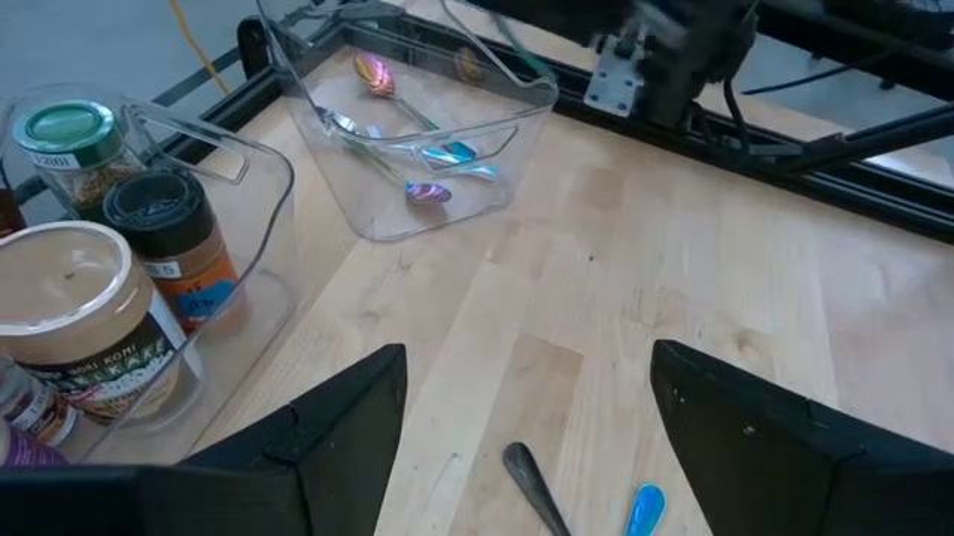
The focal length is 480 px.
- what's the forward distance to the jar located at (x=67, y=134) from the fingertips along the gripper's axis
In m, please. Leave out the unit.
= 0.158
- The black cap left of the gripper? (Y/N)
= Y
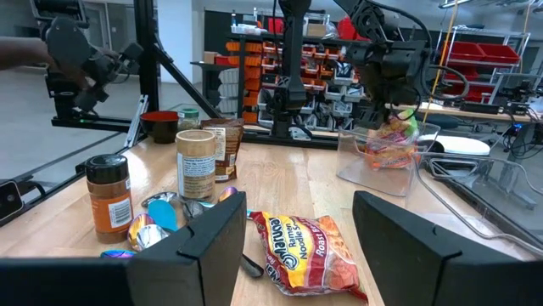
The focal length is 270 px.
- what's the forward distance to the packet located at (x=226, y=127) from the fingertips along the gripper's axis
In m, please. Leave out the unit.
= 0.386
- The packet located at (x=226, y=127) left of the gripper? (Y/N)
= Y
